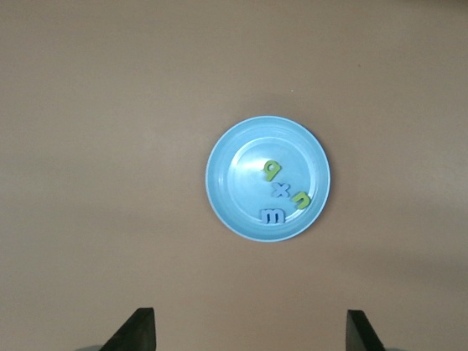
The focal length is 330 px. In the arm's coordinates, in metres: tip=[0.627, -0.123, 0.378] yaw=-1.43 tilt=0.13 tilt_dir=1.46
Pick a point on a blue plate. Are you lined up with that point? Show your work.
Blue plate: at (267, 175)
Going straight down, the gripper lands at: (293, 230)
Error right in the picture ≈ -0.041 m
Error up in the picture ≈ 0.089 m
Picture right, in the arm's axes = (cos(yaw), sin(yaw)) = (cos(-1.43), sin(-1.43)) = (0.140, -0.990)
Picture up, in the arm's axes = (-sin(yaw), cos(yaw)) = (0.990, 0.140)
Move = error right * picture right + error up * picture up = -0.041 * (0.140, -0.990) + 0.089 * (0.990, 0.140) = (0.082, 0.053) m
Target = tip + move = (0.627, -0.123) + (0.082, 0.053) = (0.709, -0.070) m
Distance to move = sqrt(0.082^2 + 0.053^2) = 0.098 m
Lined up (within 0.02 m)? 0.098 >= 0.02, so no
